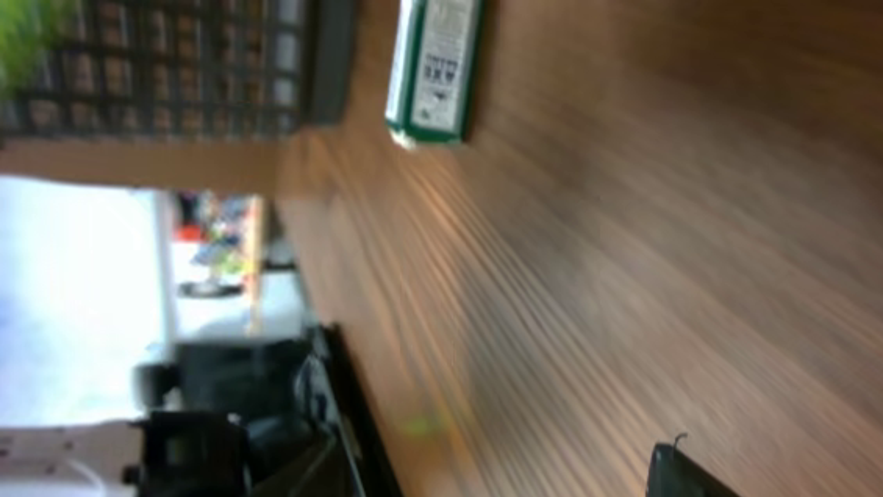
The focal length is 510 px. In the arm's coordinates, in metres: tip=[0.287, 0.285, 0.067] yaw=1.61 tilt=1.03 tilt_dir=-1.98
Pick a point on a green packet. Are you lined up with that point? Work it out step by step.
Green packet: at (439, 22)
Where the gripper would land if it went straight down: (740, 400)
Gap right in the picture ≈ -0.140 m
Gap up in the picture ≈ 0.150 m
Picture right, in the arm's axes = (cos(yaw), sin(yaw)) = (cos(1.61), sin(1.61)) = (-0.039, 0.999)
Picture up, in the arm's axes = (-sin(yaw), cos(yaw)) = (-0.999, -0.039)
Move = gap right × picture right + gap up × picture up = -0.140 × (-0.039, 0.999) + 0.150 × (-0.999, -0.039) = (-0.144, -0.146) m
New position = tip + move = (0.287, 0.285) + (-0.144, -0.146) = (0.143, 0.139) m
Distance to move = √((-0.144)² + (-0.146)²) = 0.205 m
Lined up (within 0.02 m)? 0.205 ≥ 0.02, so no
